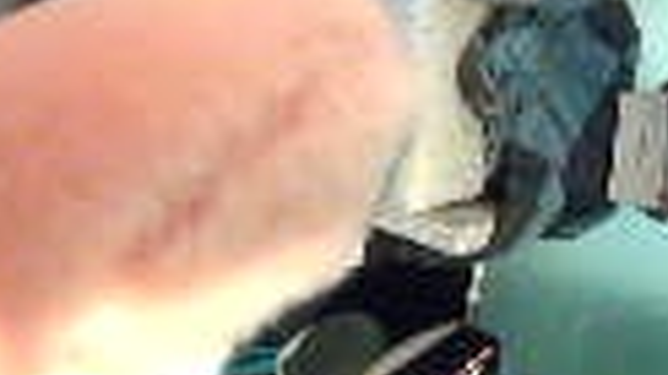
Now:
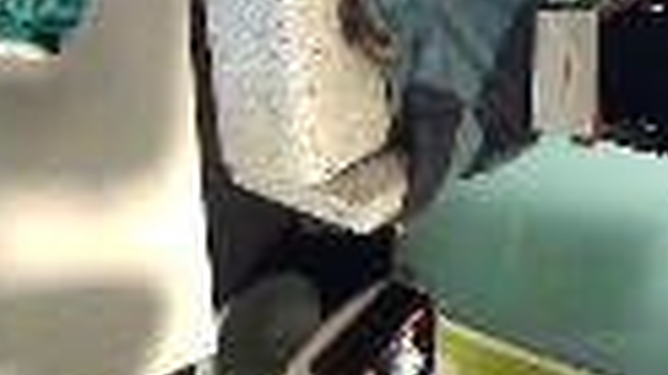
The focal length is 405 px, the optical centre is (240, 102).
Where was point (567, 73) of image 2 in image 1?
[643, 147]
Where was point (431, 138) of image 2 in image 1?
[520, 190]
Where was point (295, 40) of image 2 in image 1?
[420, 85]
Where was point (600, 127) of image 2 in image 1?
out of view
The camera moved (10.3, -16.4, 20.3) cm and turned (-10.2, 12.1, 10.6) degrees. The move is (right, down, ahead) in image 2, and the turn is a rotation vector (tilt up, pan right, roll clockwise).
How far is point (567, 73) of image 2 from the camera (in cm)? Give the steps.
Same point in image 1: (643, 147)
Lens distortion: too large to triangulate
Depth by eye ≈ 87.6 cm
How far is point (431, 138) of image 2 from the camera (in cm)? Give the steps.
Same point in image 1: (520, 190)
Lens distortion: too large to triangulate
Depth by eye ≈ 94.1 cm
